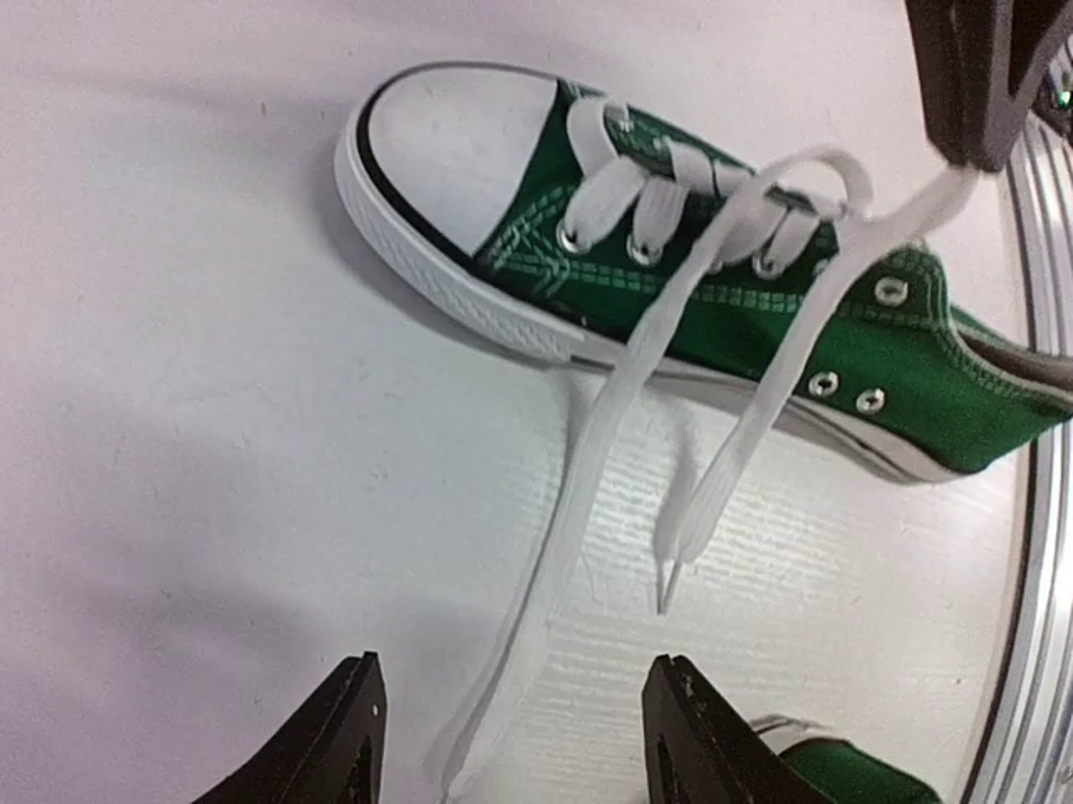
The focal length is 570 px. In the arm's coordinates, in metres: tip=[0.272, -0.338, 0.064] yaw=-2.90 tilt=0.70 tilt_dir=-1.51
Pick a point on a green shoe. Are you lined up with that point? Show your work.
Green shoe: at (463, 163)
Spot straight below the gripper: (491, 624)
Offset right in the image ≈ -0.012 m
Offset up in the image ≈ 0.118 m
Image right, in the arm's axes = (cos(yaw), sin(yaw)) = (cos(-2.90), sin(-2.90)) = (-0.971, -0.239)
Image up, in the arm's axes = (-sin(yaw), cos(yaw)) = (0.239, -0.971)
Move = offset right · image right + offset up · image up = -0.012 · (-0.971, -0.239) + 0.118 · (0.239, -0.971) = (0.040, -0.112) m
Goal = tip + move = (0.272, -0.338) + (0.040, -0.112) = (0.312, -0.450) m
Length of the move = √(0.040² + (-0.112)²) = 0.119 m
Lined up (within 0.02 m)? 0.119 ≥ 0.02, so no
